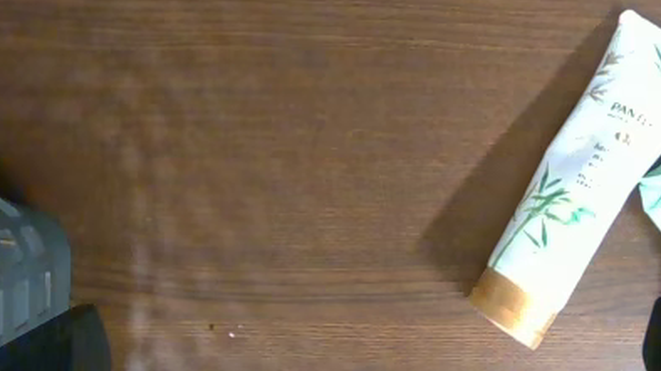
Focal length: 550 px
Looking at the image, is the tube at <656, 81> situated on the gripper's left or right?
right
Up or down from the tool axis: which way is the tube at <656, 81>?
down
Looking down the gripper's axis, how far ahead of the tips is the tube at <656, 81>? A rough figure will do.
0.24 m
